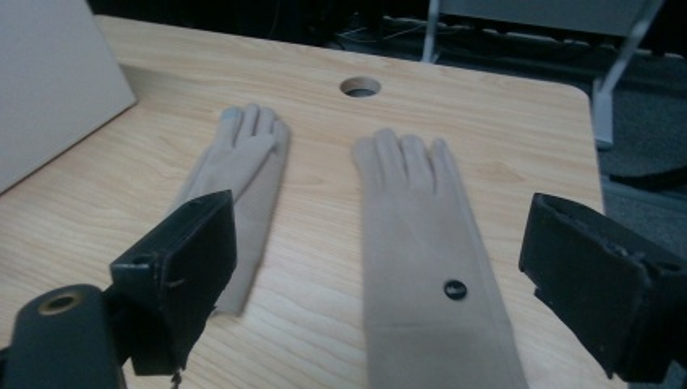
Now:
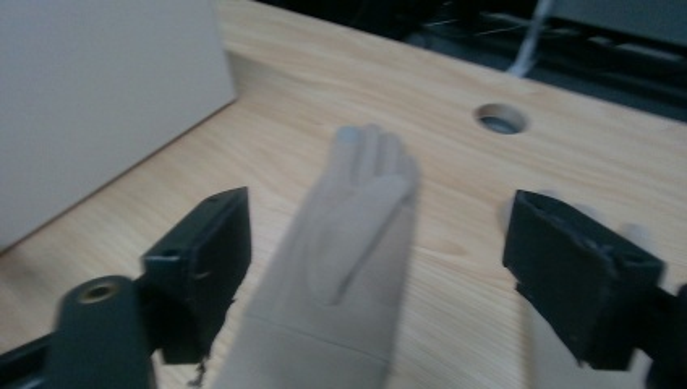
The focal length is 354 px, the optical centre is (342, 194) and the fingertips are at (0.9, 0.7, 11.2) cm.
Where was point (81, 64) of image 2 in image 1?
out of view
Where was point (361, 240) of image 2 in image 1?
[239, 185]
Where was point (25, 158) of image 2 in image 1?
out of view
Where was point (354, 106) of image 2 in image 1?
[240, 94]
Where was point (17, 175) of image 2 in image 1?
out of view
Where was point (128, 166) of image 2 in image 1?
[38, 165]
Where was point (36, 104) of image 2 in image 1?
out of view
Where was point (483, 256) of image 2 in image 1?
[338, 182]
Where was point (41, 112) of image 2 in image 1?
out of view
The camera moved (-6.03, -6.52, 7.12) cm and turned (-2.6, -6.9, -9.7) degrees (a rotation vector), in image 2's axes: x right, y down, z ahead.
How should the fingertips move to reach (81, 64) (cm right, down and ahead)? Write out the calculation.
Same point in image 1: out of view, so can't triangulate
Estimated depth ~ 23.3 cm
Right of the camera ~ -17.4 cm
Down from the camera ~ -8.7 cm
From the fingertips = (right, down, depth) - fingertips = (-17.4, -8.7, 23.3) - (0.9, 0.7, 11.2) = (-18.3, -9.4, 12.1) cm
If I closed now, would that point be between the fingertips? no
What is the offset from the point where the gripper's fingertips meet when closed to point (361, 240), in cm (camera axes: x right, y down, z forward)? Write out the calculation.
Same point in image 1: (239, 185)
Lens distortion: small
Corrected for the turn = (239, 185) rotated by (2.6, 6.9, 9.7) degrees = (288, 156)
Shift in y = 156 - 240 = -84 px
Pixels from centre = 156 - 194 = -38 px
Depth = (focal length * move down - pixels from centre * move ahead) / shift = (354 * (-6.52) - (-38) * 7.12) / (-84) = (-2308.08 - (-270.56)) / (-84) = -2037.52 / (-84) = 24.3 cm
Right of the camera = (x - centre x) * depth / focal length = (361 - 342) * 24.3 / 354 = 1.3 cm
Down from the camera = (y - centre y) * depth / focal length = (240 - 194) * 24.3 / 354 = 3.2 cm
From the fingertips = (right, down, depth) - fingertips = (1.3, 3.2, 24.3) - (0.9, 0.7, 11.2) = (0.4, 2.5, 13.1) cm
If I closed now, would that point be between the fingertips? no
